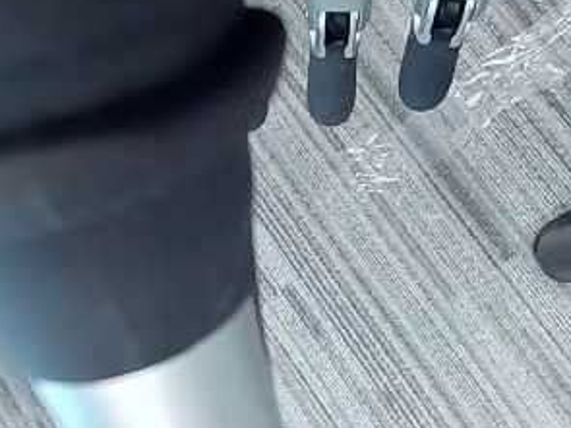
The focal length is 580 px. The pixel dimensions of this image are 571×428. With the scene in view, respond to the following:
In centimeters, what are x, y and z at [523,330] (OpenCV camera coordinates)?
(22.8, 11.2, 57.0)

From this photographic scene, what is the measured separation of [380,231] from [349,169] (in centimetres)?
7.3

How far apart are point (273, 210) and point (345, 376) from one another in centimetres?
19.7

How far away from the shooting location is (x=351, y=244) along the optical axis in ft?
2.047

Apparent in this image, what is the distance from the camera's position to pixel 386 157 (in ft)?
1.998

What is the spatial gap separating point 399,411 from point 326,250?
7.27 inches

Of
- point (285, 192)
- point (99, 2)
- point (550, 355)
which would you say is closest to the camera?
point (99, 2)

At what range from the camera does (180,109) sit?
51mm

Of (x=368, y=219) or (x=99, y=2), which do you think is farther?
(x=368, y=219)

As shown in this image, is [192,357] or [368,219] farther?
[368,219]

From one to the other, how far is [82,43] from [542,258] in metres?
0.574

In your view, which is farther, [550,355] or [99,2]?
[550,355]

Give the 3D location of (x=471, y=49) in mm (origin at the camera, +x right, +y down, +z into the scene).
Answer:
(177, -157, 579)

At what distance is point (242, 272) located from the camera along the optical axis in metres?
0.065

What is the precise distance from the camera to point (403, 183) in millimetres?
603

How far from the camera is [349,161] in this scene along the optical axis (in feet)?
2.041

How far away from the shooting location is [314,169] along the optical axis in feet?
2.084

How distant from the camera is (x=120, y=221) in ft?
0.161

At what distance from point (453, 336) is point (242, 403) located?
56.2 cm

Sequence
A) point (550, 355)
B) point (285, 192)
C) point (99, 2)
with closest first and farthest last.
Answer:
point (99, 2) < point (550, 355) < point (285, 192)

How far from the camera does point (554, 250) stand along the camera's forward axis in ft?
1.788

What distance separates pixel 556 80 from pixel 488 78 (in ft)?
0.191

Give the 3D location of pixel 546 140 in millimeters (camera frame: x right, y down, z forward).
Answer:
(241, -68, 559)
